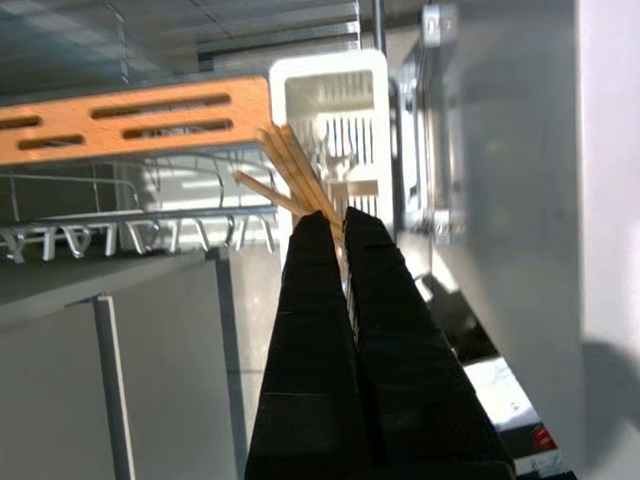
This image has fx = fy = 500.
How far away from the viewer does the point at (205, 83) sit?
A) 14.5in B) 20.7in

A

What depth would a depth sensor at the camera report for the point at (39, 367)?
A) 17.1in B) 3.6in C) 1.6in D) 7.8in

A

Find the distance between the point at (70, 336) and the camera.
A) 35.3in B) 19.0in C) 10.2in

B

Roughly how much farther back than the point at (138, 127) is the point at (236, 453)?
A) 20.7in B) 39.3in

A

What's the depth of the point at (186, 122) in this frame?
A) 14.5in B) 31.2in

A

